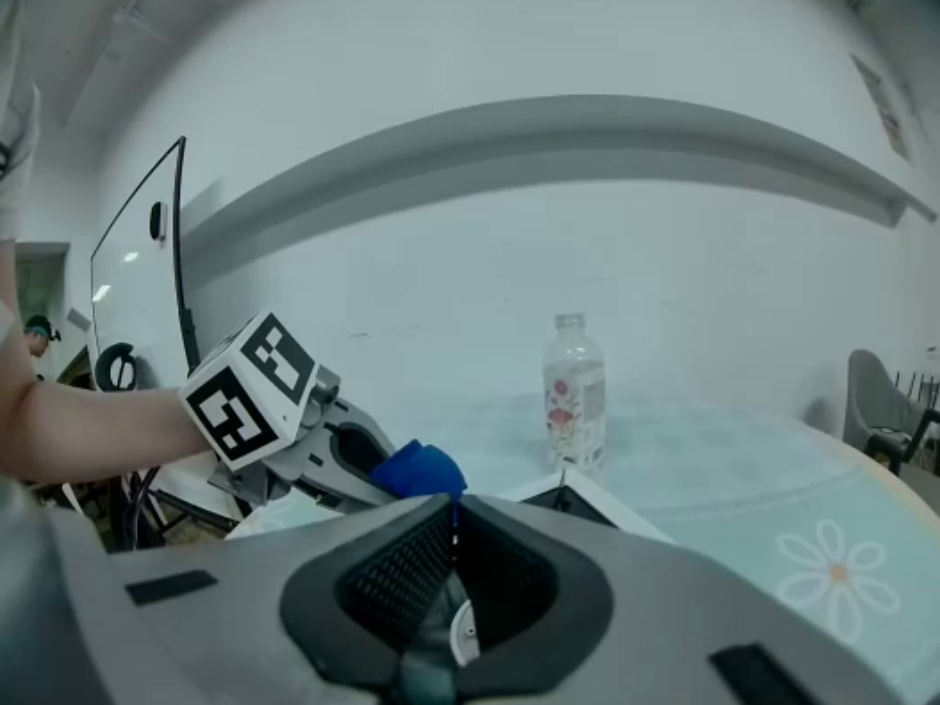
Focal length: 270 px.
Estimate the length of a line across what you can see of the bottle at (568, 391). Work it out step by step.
Actual size ≈ 7.8 cm
Endpoints: (544, 391), (603, 391)
Size in pixels = 603 - 544 = 59 px
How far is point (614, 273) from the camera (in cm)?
64.7
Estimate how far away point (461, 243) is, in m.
0.696
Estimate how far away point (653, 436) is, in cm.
41.3
